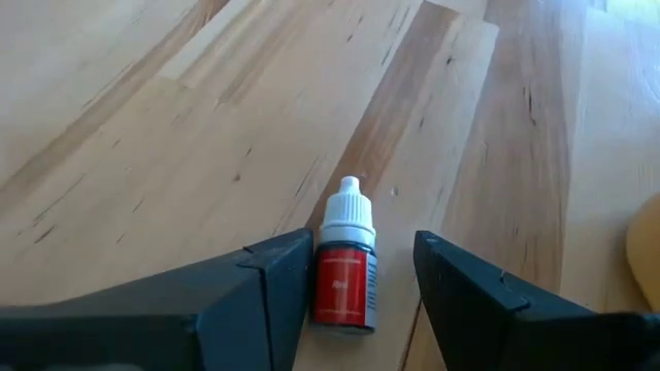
So how far away from us is pixel <122, 160> in this picture (millimeters)?
Answer: About 120 millimetres
Tell me how far into the scene pixel <304, 54> sits, measured from the camera. (in millimeters)
Answer: About 153 millimetres
Identify the one closer to the camera: pixel <550, 253> or pixel <621, 155>.
Answer: Pixel <550, 253>
